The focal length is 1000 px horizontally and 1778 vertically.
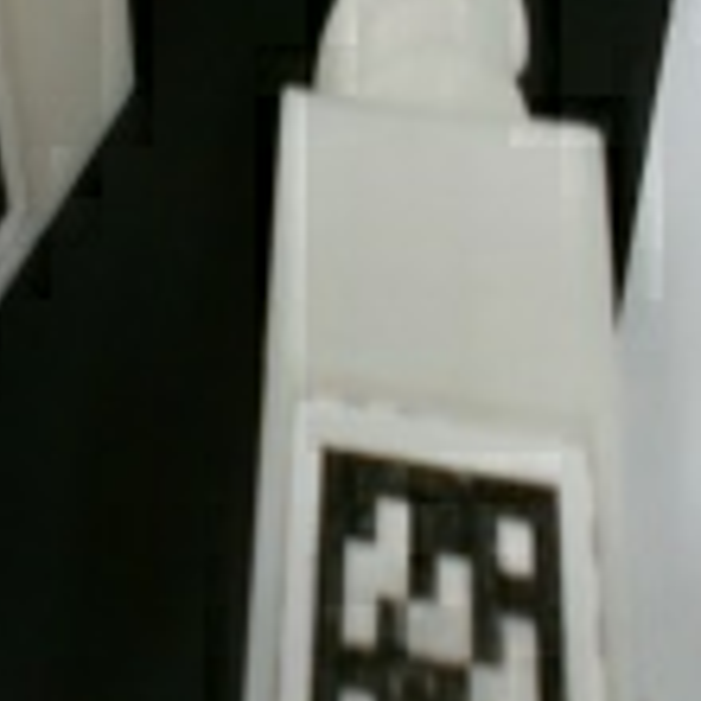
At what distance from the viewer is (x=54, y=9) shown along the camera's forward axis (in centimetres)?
11.5

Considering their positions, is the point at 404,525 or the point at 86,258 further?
the point at 86,258

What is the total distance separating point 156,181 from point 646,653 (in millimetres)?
68

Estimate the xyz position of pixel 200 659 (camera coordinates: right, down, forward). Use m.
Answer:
(-0.016, 0.019, 0.110)

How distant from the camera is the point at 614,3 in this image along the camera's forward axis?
14.8 centimetres

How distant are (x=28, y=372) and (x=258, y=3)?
0.046 meters

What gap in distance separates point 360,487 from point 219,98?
0.201 ft

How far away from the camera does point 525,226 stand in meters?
0.095

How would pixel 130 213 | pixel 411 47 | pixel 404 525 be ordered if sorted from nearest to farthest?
pixel 404 525 < pixel 411 47 < pixel 130 213

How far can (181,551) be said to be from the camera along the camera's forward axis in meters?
0.114

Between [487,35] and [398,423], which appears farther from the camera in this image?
[487,35]

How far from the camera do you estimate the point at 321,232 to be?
0.093 m

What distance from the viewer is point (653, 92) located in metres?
0.143

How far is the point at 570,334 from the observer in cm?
9.2

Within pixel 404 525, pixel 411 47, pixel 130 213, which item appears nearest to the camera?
pixel 404 525

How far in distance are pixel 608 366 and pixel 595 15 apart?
0.064 metres

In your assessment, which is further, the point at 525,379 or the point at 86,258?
the point at 86,258

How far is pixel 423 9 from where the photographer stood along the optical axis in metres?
0.110

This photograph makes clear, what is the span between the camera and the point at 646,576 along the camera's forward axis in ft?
0.385

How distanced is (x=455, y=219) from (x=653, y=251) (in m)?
0.048

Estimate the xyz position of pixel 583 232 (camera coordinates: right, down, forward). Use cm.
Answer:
(2.1, -0.6, 9.5)

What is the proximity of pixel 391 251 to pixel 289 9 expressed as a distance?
5.7cm

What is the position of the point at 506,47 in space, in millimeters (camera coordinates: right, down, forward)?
(17, -19, 111)
